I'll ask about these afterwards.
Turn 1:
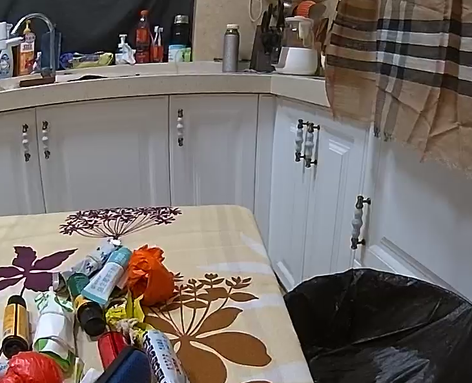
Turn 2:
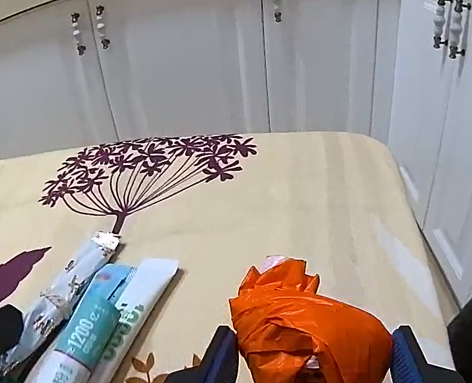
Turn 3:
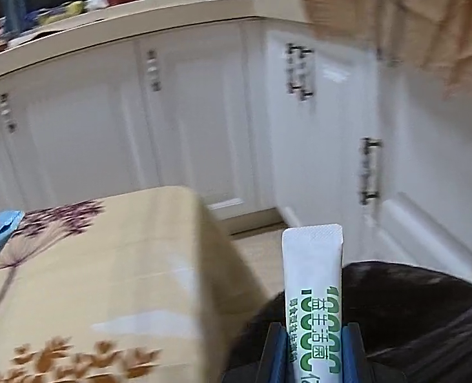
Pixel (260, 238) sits 133.9 cm from the camera.
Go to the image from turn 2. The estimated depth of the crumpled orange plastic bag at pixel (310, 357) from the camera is 9.7 cm.
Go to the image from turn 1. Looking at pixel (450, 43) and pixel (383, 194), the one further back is pixel (383, 194).
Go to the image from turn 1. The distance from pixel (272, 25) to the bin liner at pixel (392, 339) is 140.2 cm.
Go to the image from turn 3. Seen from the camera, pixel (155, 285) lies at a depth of 27.5 cm.
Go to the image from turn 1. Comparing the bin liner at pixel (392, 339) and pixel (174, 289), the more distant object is the bin liner at pixel (392, 339).
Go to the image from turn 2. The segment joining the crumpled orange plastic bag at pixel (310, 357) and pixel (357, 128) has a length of 110.1 cm.
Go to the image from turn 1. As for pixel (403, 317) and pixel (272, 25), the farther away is pixel (272, 25).
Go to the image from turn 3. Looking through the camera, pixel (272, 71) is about 105.3 cm away.
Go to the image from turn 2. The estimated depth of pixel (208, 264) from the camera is 20.3 cm.
